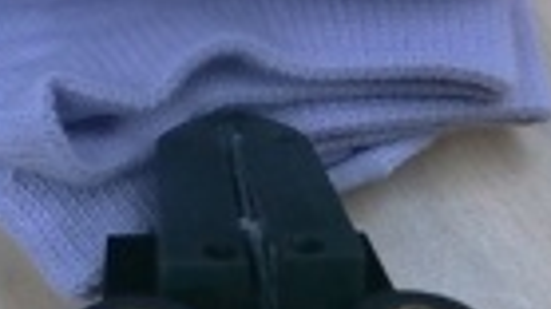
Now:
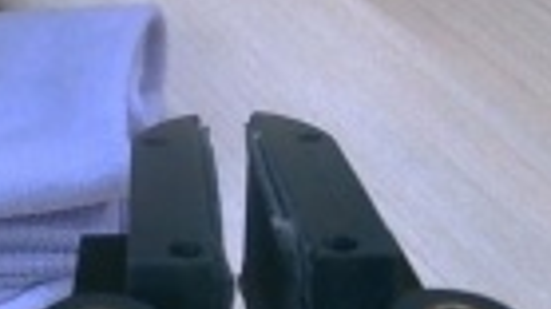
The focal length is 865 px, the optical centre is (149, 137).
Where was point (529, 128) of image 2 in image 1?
out of view
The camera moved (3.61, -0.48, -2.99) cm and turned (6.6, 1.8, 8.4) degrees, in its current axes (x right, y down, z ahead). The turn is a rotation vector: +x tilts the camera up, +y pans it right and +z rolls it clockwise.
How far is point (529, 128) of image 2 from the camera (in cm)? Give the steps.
Match in image 1: out of view, so can't triangulate
Depth: about 14.4 cm
